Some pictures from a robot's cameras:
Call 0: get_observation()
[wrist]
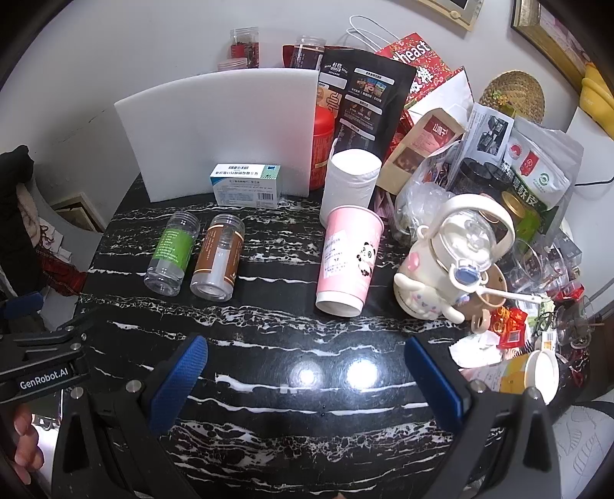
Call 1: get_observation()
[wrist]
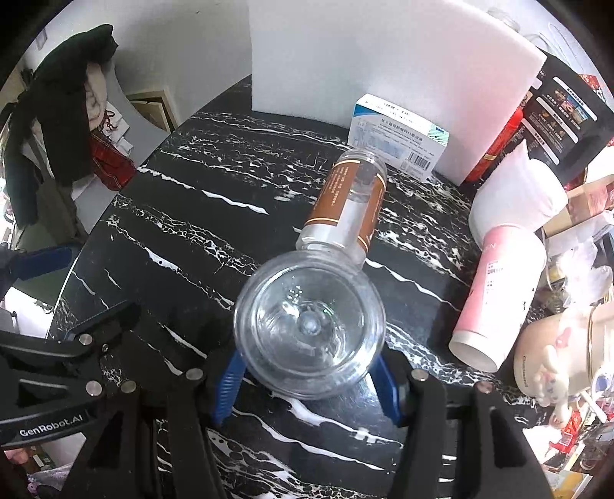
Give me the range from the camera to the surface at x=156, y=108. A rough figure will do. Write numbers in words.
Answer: sixty-five centimetres
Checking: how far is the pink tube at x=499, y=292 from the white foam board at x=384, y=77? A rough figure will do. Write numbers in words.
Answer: twenty-seven centimetres
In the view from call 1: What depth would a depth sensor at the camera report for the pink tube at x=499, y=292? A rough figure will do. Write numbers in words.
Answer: sixteen centimetres
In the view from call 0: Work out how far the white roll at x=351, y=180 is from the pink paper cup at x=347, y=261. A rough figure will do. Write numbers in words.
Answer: eleven centimetres
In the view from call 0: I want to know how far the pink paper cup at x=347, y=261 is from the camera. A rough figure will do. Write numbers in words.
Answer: twenty-nine centimetres
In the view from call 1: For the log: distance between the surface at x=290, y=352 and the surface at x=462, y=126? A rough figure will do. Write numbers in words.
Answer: thirty-one centimetres
